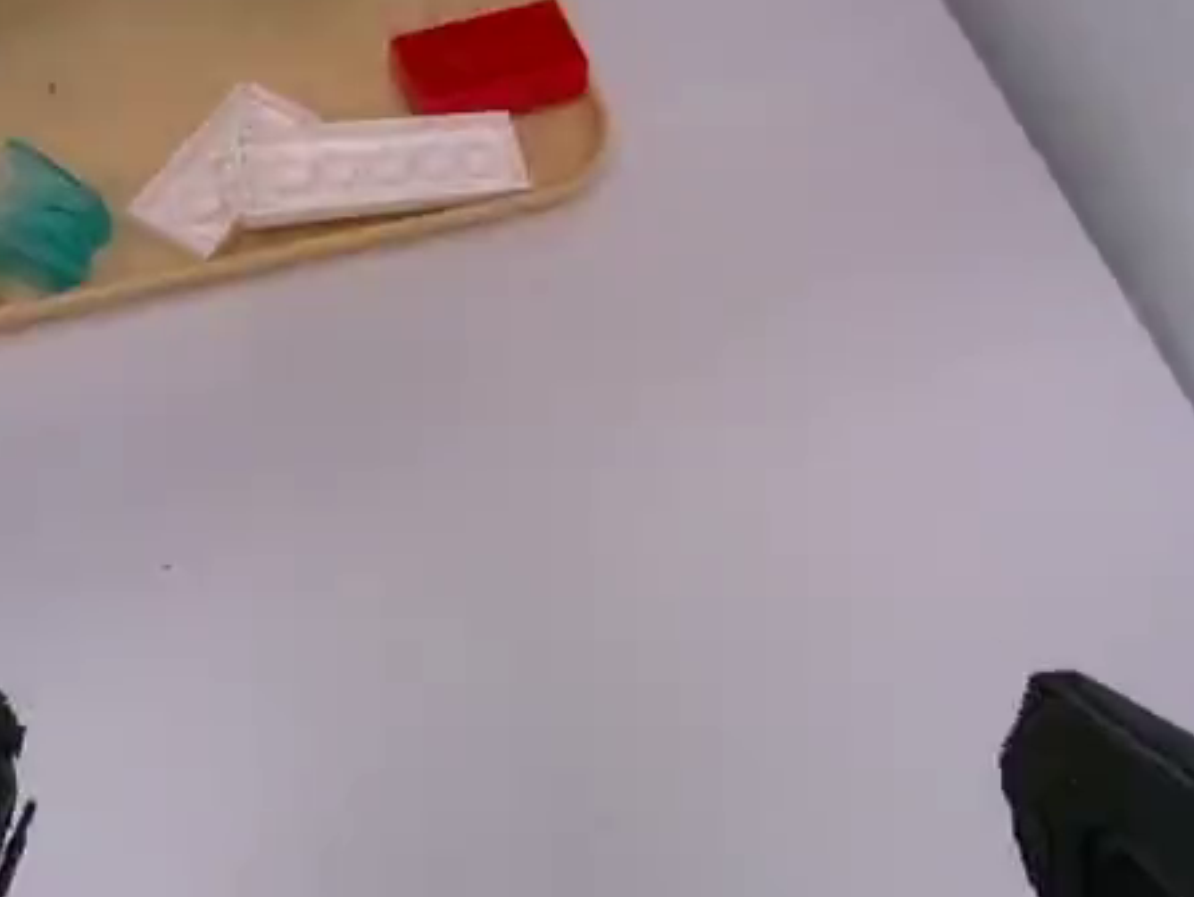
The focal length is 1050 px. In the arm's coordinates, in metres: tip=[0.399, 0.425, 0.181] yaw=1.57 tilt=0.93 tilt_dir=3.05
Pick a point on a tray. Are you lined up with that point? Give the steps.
Tray: at (95, 46)
Where the gripper would land, going straight down: (428, 836)
Gap right in the image ≈ -0.131 m
Gap up in the image ≈ 0.262 m
Image right, in the arm's axes = (cos(yaw), sin(yaw)) = (cos(1.57), sin(1.57)) = (0.001, 1.000)
Image up, in the arm's axes = (-sin(yaw), cos(yaw)) = (-1.000, 0.001)
Move = gap right × image right + gap up × image up = -0.131 × (0.001, 1.000) + 0.262 × (-1.000, 0.001) = (-0.262, -0.131) m
Goal = tip + move = (0.399, 0.425) + (-0.262, -0.131) = (0.137, 0.294) m
Length of the move = √((-0.262)² + (-0.131)²) = 0.293 m
Lined up (within 0.02 m)? 0.293 ≥ 0.02, so no
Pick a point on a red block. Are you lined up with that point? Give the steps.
Red block: at (512, 60)
Where the gripper would land, going straight down: (428, 836)
Gap right in the image ≈ 0.020 m
Gap up in the image ≈ 0.249 m
Image right, in the arm's axes = (cos(yaw), sin(yaw)) = (cos(1.57), sin(1.57)) = (0.001, 1.000)
Image up, in the arm's axes = (-sin(yaw), cos(yaw)) = (-1.000, 0.001)
Move = gap right × image right + gap up × image up = 0.020 × (0.001, 1.000) + 0.249 × (-1.000, 0.001) = (-0.249, 0.020) m
Goal = tip + move = (0.399, 0.425) + (-0.249, 0.020) = (0.150, 0.445) m
Length of the move = √((-0.249)² + 0.020²) = 0.250 m
Lined up (within 0.02 m)? 0.250 ≥ 0.02, so no
